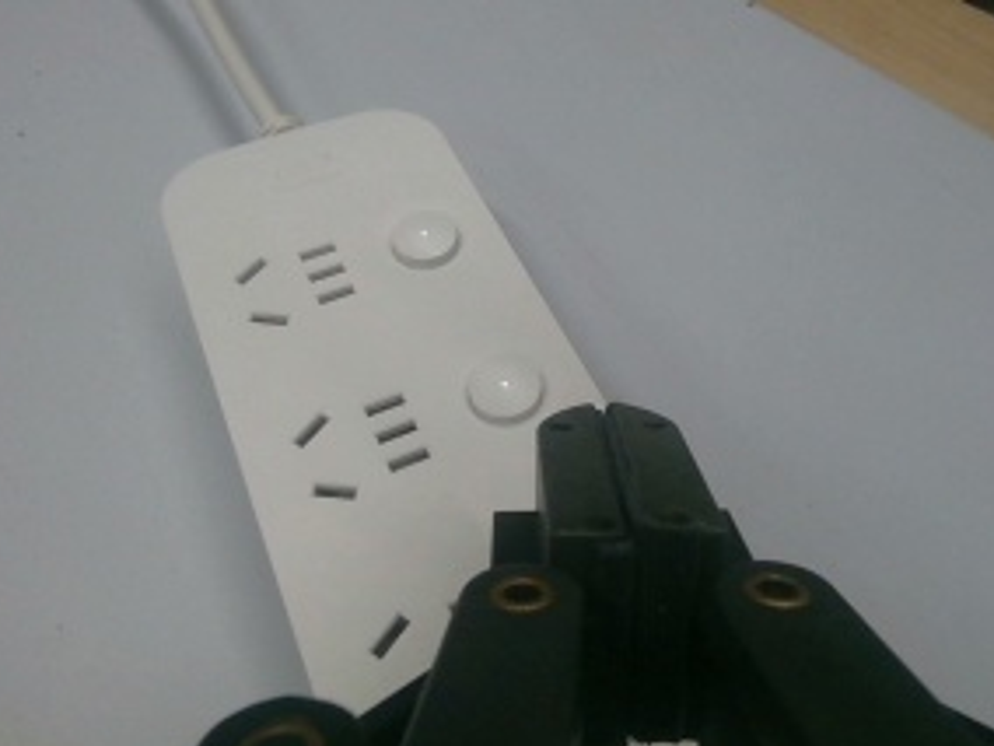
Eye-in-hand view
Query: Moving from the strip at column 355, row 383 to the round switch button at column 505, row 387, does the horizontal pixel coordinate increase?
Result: yes
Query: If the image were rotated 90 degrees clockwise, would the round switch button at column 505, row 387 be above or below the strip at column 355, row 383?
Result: below
